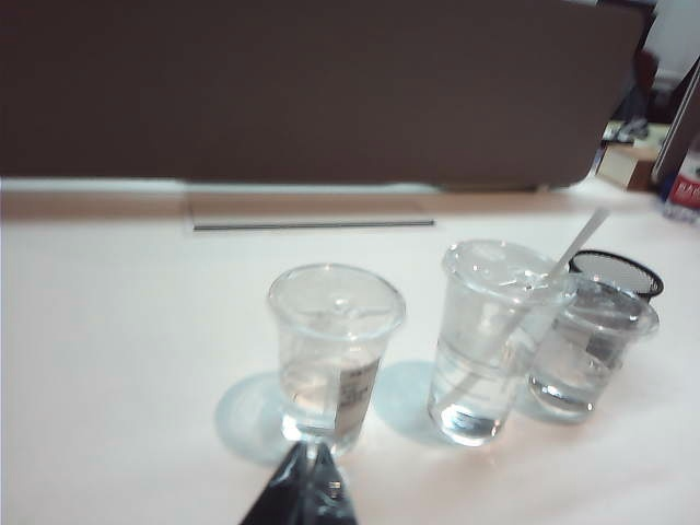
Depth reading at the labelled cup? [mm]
about 317 mm
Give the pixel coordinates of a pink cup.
not found
